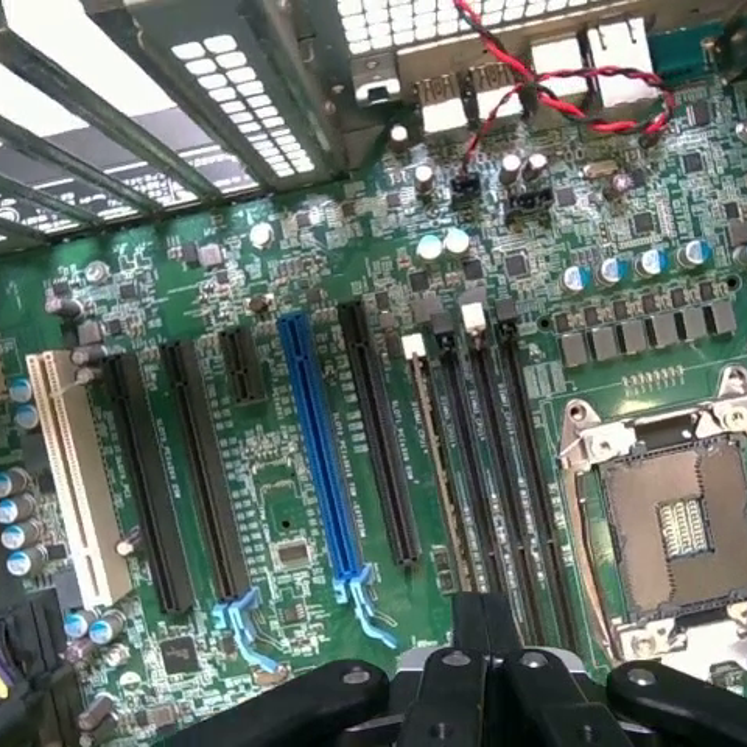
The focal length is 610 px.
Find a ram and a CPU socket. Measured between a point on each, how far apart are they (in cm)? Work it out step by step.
Ram: pixel (441, 467), depth ≈ 21.1 cm
CPU socket: pixel (677, 520), depth ≈ 21.5 cm
Difference in the image plane ≈ 8.5 cm
Depth difference = 21.5 - 21.1 = 0.4 cm
Straight-line distance = sqrt(difference in the image plane^2 + depth difference^2) = sqrt(8.5^2 + 0.4^2) = 8.5 cm
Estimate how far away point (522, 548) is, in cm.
21.2
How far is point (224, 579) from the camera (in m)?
0.208
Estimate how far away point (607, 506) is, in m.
0.213
